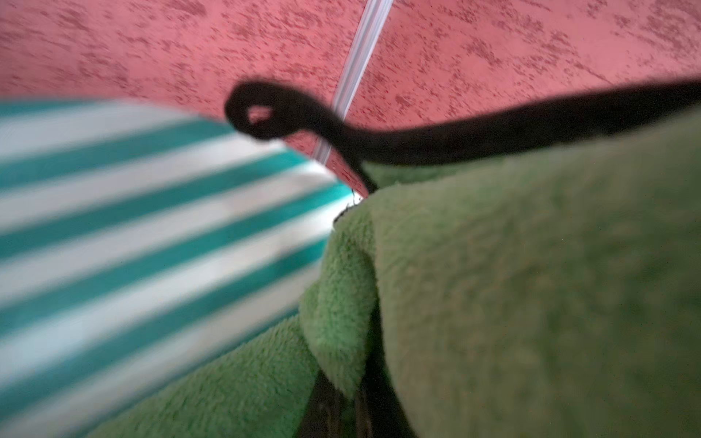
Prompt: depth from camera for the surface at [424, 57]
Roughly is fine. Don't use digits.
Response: Fifty-one centimetres.

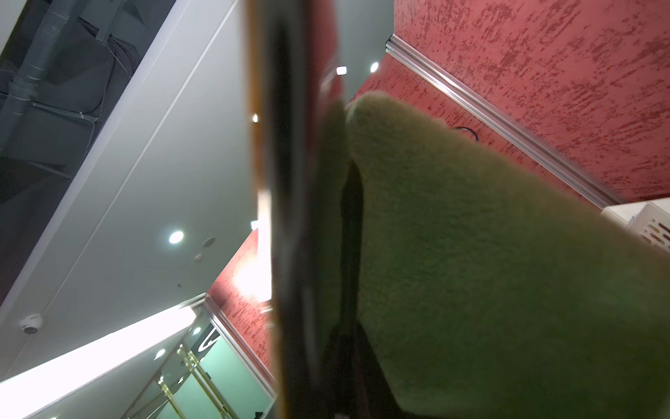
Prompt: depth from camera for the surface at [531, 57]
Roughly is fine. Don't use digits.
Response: Forty-four centimetres.

